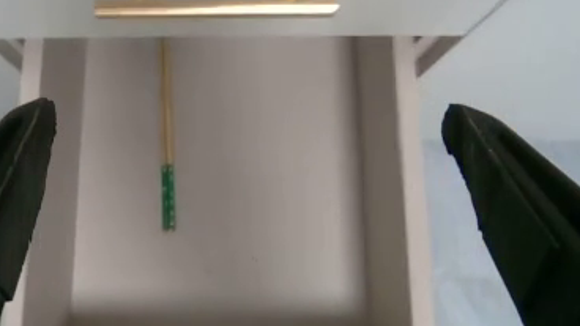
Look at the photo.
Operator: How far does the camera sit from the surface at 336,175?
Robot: 60.1 cm from the camera.
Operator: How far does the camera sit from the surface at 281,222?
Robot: 58.6 cm from the camera.
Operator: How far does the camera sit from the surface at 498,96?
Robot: 71.5 cm from the camera.
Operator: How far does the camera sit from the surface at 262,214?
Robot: 58.4 cm from the camera.
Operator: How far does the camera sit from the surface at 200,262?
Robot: 56.8 cm from the camera.
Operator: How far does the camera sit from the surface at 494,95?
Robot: 70.4 cm from the camera.
